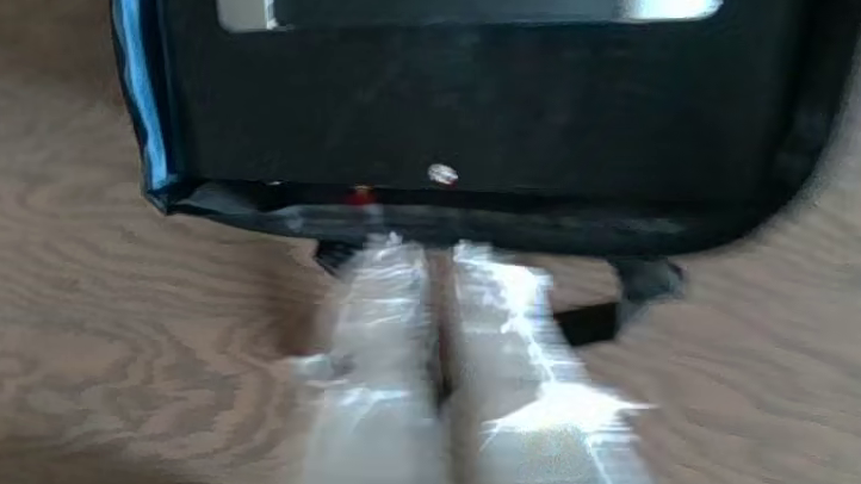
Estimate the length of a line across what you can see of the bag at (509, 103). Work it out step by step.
Actual size ≈ 28.9 cm
Edge pixels: (127, 103), (843, 103)
Size in pixels = 843 - 127 = 716 px
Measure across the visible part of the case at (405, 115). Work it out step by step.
Actual size ≈ 28.8 cm
Edge pixels: (130, 115), (842, 115)
Size in pixels = 842 - 130 = 712 px
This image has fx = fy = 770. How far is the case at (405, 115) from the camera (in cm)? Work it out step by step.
Distance = focal length × actual size / size in pixels = 770 × 28.8 / 712 = 31.1 cm
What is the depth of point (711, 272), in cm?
45.7
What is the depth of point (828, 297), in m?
0.442
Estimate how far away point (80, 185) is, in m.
0.578
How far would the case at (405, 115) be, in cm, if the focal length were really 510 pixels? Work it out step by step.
Distance = focal length × actual size / size in pixels = 510 × 28.8 / 712 = 20.6 cm
